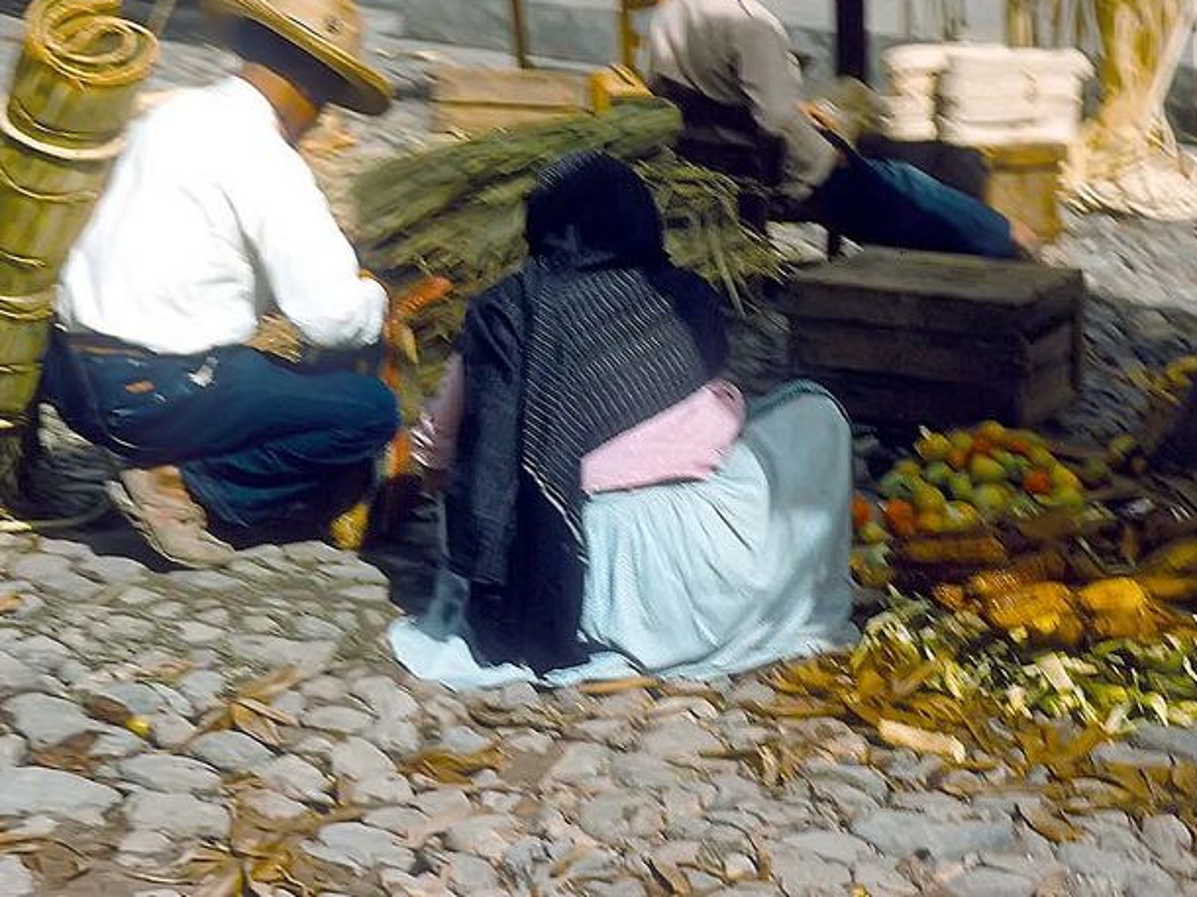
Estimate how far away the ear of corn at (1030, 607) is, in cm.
478.5
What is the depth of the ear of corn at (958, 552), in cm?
512.1
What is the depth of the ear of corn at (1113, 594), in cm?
477.5
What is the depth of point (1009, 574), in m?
5.01
